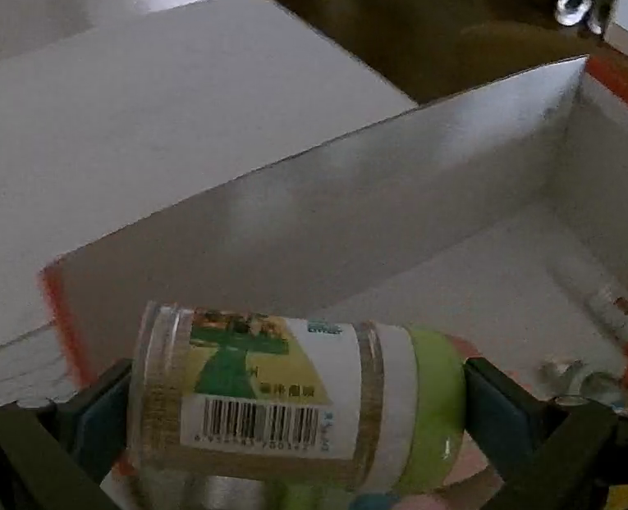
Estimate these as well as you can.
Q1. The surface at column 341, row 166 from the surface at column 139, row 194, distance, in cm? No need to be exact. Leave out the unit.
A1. 17

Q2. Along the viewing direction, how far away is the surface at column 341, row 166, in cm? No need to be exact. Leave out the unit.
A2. 25

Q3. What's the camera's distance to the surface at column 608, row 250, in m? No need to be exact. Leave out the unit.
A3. 0.31

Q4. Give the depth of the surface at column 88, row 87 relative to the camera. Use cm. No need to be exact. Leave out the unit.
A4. 43

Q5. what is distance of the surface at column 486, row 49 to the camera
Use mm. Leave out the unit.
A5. 432

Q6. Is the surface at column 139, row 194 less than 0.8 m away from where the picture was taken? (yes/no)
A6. Yes

